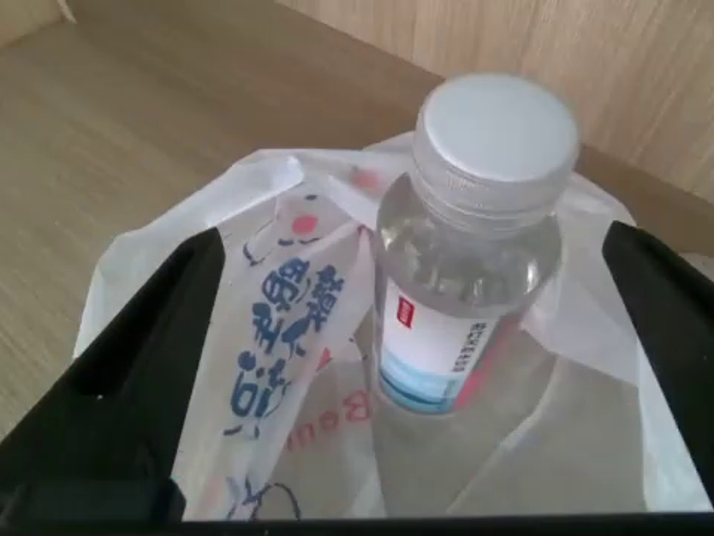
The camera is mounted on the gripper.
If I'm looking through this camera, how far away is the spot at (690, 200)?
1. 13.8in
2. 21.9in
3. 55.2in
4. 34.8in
1
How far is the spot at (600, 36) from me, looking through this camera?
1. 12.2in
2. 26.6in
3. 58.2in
1
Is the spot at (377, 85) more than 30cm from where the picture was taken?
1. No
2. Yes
2
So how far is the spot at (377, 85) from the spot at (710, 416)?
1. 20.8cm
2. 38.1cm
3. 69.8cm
2
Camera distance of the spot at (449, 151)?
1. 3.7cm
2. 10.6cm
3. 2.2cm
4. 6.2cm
2
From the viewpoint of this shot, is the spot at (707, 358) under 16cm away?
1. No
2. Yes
2
